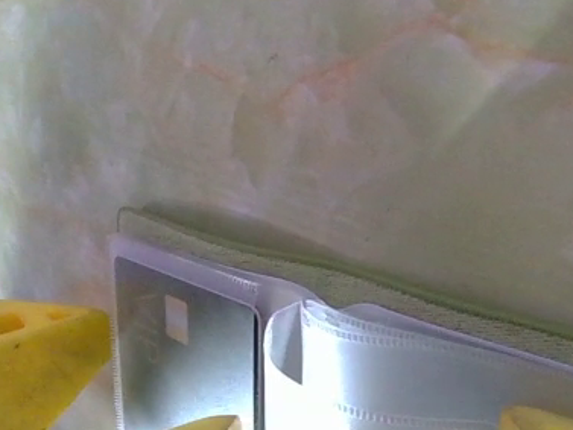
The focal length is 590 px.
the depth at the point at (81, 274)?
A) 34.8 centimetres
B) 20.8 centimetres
B
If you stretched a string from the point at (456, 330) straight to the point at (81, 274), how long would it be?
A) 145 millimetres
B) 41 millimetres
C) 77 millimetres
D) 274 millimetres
A
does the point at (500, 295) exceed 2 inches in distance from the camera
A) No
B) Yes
B
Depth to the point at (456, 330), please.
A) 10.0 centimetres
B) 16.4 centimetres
A
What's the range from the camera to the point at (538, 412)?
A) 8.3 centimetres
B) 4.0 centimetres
A
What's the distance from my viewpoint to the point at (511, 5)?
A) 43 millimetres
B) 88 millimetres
B
